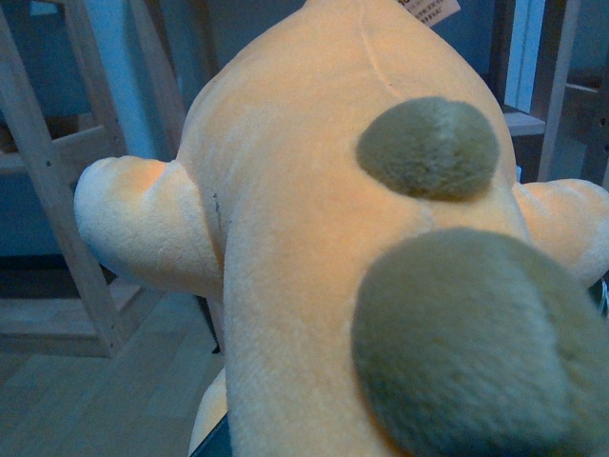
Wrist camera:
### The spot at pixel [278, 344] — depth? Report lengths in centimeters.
roughly 6.1 cm

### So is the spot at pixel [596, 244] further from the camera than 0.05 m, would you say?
yes

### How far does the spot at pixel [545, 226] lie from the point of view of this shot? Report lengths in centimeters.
roughly 11.7 cm

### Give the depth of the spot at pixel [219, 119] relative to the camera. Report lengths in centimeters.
roughly 10.5 cm

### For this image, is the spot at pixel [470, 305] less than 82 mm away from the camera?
yes

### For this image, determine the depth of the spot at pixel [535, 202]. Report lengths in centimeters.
roughly 12.1 cm

